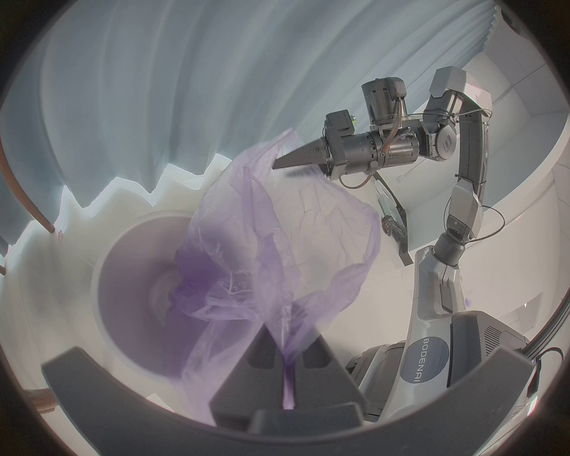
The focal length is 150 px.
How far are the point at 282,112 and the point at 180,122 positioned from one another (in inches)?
16.39

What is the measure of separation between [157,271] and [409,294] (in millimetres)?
1605

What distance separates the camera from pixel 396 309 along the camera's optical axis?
826 mm

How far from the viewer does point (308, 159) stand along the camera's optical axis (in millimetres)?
186

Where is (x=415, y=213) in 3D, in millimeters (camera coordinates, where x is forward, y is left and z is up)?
(1632, -1677, 213)

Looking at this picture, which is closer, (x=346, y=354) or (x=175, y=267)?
(x=175, y=267)

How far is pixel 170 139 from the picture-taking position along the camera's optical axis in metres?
0.362

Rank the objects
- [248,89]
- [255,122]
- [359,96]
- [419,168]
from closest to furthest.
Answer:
[248,89], [255,122], [359,96], [419,168]

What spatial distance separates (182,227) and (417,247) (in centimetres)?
157.4

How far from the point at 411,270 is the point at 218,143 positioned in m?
1.843

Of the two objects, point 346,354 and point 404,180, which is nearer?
point 346,354

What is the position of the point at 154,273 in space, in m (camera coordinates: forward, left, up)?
(0.273, 0.297, -0.099)

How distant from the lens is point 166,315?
28.4cm

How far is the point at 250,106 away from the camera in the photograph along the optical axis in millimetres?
420

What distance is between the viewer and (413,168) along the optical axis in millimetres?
1625

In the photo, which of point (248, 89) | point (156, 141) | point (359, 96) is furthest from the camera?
point (359, 96)

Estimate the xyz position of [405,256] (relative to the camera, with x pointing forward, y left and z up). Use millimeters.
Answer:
(1166, -1078, -243)

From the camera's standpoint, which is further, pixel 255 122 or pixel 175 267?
pixel 255 122

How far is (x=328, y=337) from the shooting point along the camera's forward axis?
0.504 meters

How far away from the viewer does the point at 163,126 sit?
28.6cm

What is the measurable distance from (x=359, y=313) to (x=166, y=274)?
780 mm

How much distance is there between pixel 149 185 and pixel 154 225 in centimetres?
28.5

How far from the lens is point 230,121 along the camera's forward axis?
0.465m
